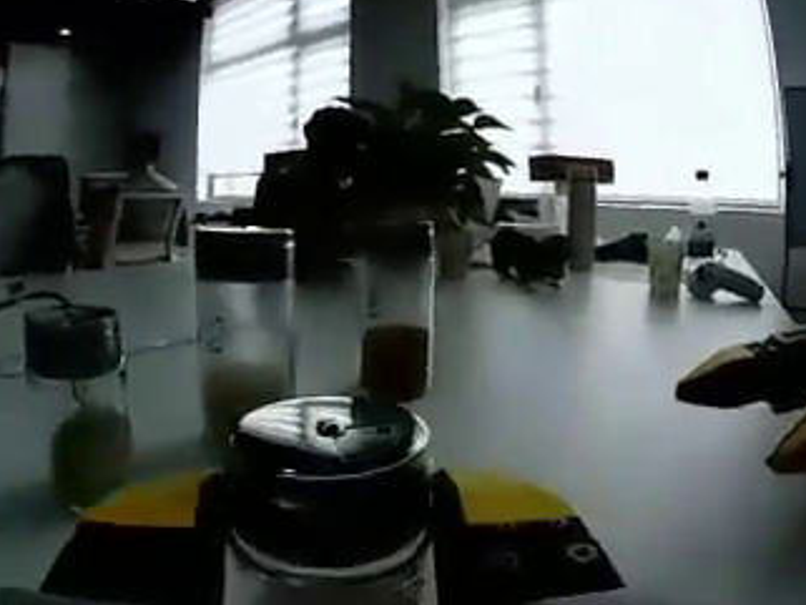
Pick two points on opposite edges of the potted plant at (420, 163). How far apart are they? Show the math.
Physical size ≈ 32.8 cm
Opposite edges: (341, 108), (483, 207)
Size in pixels = sqrt((483 - 341)^2 + (207 - 108)^2) = 173 px
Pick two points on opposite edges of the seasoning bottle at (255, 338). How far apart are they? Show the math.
Physical size ≈ 4.9 cm
Opposite edges: (199, 340), (294, 338)
Size in pixels = sqrt((294 - 199)^2 + (340 - 338)^2) = 95 px
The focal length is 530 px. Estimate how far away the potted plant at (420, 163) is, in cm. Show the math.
Distance from the camera = focal length * physical size / size in pixels = 530 * 32.8 / 173 = 100.5 cm
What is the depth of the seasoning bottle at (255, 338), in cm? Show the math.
Distance from the camera = focal length * physical size / size in pixels = 530 * 4.9 / 95 = 27.3 cm
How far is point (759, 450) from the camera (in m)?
0.21
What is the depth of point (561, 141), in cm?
228.8
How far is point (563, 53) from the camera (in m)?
2.24
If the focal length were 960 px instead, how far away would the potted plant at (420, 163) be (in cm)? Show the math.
Distance from the camera = focal length * physical size / size in pixels = 960 * 32.8 / 173 = 182.0 cm
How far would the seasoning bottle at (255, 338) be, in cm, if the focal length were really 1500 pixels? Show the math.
Distance from the camera = focal length * physical size / size in pixels = 1500 * 4.9 / 95 = 77.4 cm
